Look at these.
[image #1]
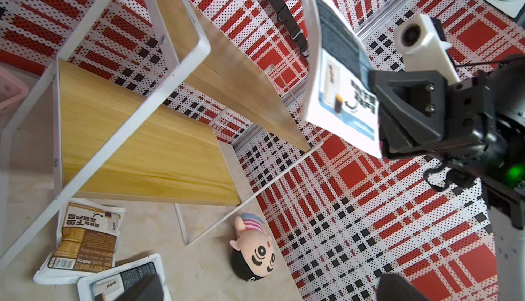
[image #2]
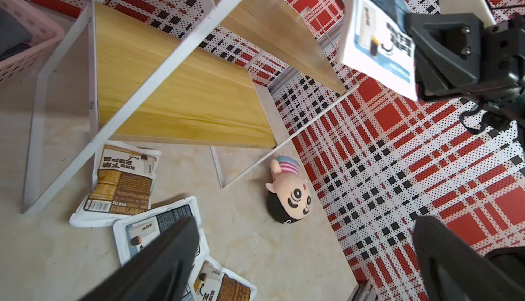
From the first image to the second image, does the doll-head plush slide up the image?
yes
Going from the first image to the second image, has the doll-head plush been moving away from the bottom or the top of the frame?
the bottom
